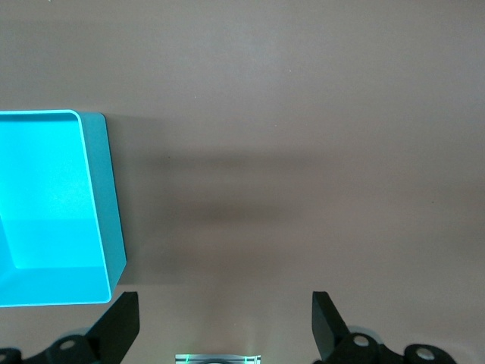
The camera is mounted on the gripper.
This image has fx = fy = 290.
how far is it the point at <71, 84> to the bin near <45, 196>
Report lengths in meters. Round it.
0.22 meters
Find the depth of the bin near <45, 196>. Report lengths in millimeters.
545 millimeters
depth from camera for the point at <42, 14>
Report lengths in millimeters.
456 millimeters
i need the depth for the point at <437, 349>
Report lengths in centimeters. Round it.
10 centimeters
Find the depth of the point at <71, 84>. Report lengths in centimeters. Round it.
49 centimeters
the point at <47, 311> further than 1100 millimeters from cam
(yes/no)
No
